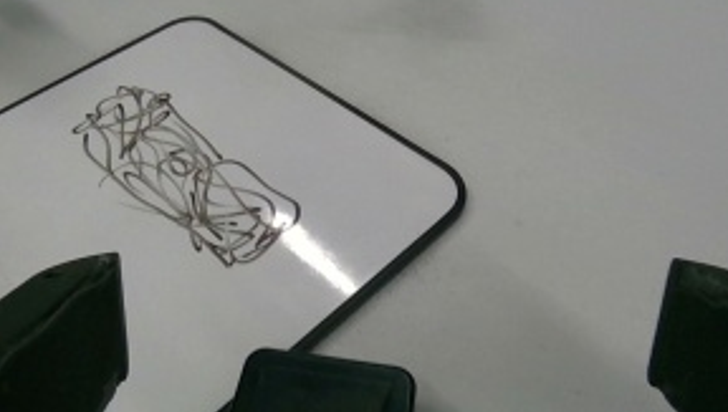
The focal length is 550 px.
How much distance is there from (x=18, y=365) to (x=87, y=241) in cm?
16.8

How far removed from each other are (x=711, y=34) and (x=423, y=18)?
144 millimetres

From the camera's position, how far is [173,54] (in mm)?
291

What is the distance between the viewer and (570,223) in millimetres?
214

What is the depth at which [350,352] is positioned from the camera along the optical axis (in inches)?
7.13

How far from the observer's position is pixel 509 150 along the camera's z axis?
0.789 ft

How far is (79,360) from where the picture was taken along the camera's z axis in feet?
0.230

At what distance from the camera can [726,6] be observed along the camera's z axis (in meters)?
0.306

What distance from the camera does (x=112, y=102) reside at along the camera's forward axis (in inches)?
10.50

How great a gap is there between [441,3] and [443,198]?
0.148 metres

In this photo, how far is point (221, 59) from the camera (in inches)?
11.26

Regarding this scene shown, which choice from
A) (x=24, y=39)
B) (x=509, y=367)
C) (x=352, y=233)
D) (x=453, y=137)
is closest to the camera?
(x=509, y=367)

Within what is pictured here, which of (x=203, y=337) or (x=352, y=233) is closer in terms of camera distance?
(x=203, y=337)

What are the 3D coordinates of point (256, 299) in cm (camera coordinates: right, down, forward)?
(-3.8, 3.3, 19.1)

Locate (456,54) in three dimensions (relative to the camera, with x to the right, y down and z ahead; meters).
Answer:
(0.046, -0.077, 0.286)

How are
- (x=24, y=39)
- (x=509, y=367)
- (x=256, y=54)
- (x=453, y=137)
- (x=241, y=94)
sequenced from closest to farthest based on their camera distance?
1. (x=509, y=367)
2. (x=453, y=137)
3. (x=241, y=94)
4. (x=256, y=54)
5. (x=24, y=39)

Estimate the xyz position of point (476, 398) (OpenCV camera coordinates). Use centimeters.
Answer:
(3.5, 6.0, 17.1)

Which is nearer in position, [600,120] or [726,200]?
[726,200]

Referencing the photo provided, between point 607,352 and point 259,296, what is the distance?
0.384ft

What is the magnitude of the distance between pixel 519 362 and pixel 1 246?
0.202 meters

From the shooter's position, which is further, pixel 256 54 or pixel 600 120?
pixel 256 54

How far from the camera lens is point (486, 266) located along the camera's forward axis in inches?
7.95

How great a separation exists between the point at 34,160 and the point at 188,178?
0.255 ft
